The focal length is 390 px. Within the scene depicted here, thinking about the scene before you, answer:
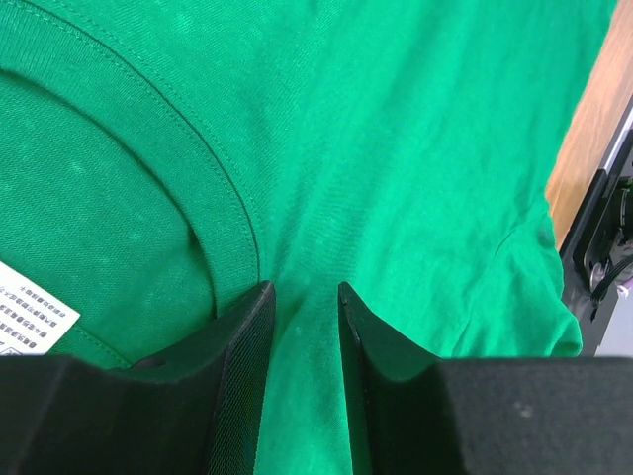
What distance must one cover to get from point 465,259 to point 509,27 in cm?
15.9

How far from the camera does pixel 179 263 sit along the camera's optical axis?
129mm

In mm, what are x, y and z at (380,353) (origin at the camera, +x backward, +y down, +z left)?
(-80, 23, -13)

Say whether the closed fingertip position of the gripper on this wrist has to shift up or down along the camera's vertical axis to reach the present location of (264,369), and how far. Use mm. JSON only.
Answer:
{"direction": "down", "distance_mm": 23}

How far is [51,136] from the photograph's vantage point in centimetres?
10.7

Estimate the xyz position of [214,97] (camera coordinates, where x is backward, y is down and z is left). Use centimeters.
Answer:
(-13.4, -5.0, 3.7)

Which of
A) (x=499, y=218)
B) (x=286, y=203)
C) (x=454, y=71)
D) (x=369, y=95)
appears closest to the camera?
(x=286, y=203)

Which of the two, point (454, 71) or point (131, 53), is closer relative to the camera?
point (131, 53)

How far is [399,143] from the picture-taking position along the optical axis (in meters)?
0.187

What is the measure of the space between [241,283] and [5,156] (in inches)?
3.04

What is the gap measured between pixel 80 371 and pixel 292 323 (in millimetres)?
126

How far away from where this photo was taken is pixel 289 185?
0.156 meters

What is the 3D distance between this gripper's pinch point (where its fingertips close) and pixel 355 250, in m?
0.036

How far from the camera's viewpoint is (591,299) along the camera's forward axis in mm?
357

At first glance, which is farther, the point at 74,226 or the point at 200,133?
the point at 200,133

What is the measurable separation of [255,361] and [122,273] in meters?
0.049

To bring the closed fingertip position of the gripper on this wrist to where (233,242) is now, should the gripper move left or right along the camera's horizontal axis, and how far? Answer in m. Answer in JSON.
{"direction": "left", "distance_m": 0.024}

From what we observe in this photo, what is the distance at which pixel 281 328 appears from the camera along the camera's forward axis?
15.9 cm

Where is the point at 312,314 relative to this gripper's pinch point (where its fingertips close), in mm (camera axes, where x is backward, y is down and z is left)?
(-16, 12, -3)

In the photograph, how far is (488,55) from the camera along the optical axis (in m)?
0.245

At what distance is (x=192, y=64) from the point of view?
0.130 metres

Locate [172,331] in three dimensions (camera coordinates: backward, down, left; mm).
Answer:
(-127, 29, 48)

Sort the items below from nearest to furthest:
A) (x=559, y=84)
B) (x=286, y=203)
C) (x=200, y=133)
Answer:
1. (x=200, y=133)
2. (x=286, y=203)
3. (x=559, y=84)

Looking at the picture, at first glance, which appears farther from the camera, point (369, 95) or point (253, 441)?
point (369, 95)

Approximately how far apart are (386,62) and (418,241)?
91 millimetres

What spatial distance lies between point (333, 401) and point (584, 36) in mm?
351

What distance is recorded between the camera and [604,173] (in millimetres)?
369
